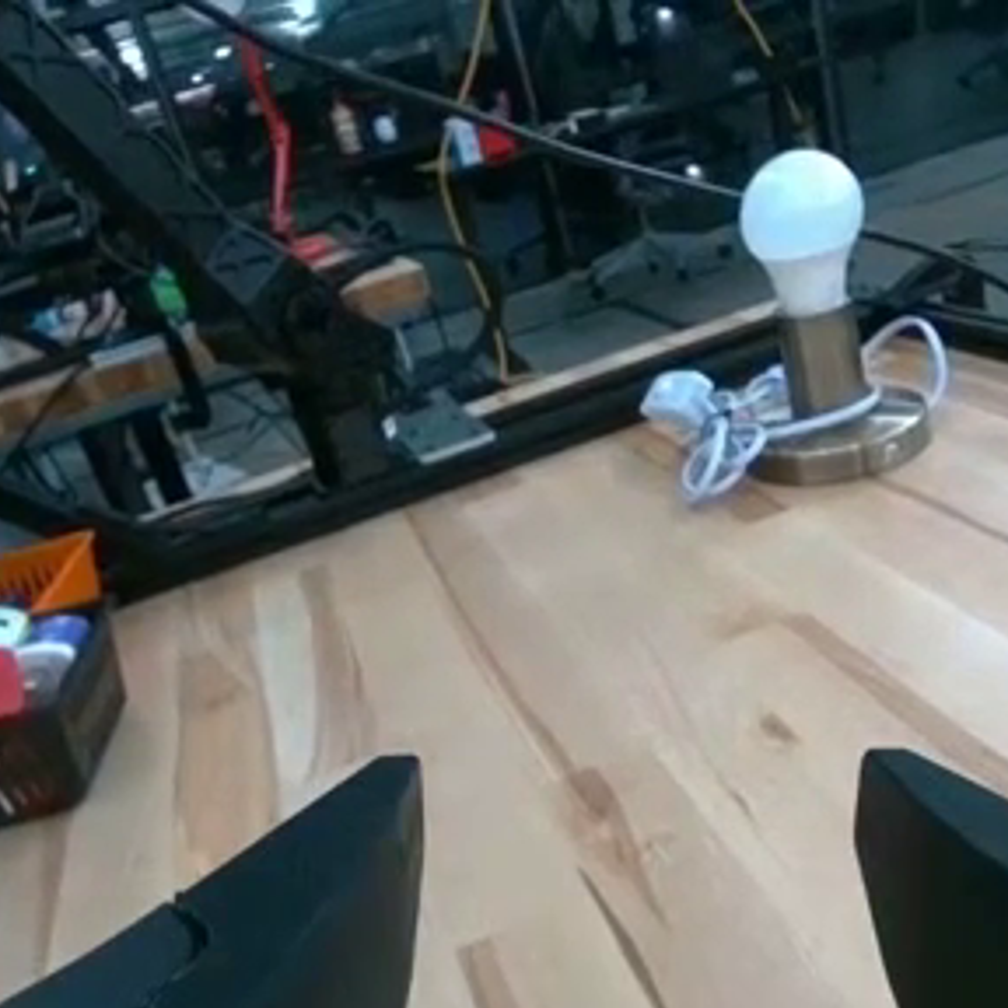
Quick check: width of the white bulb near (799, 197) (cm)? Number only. 6
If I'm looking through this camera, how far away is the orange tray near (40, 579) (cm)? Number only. 62
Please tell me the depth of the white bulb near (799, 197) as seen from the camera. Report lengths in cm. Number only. 57
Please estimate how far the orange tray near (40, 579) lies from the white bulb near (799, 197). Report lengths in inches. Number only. 18
